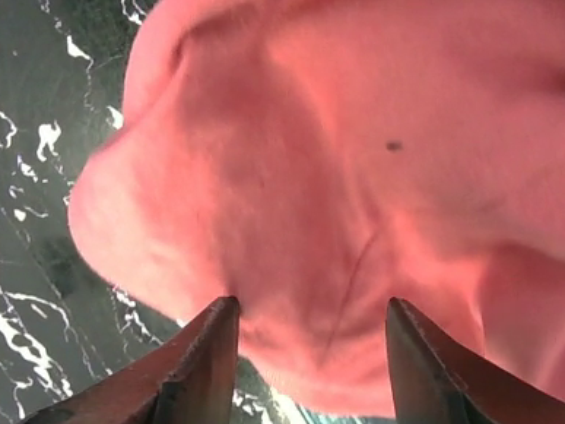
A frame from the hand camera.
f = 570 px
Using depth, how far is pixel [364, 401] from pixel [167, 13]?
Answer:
11.4 cm
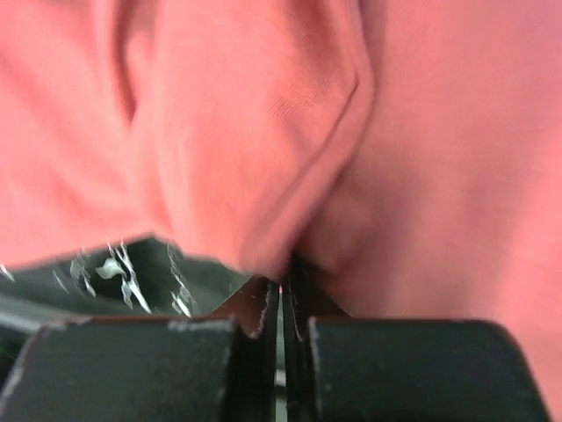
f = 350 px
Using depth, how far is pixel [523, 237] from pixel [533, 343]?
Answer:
4.3 cm
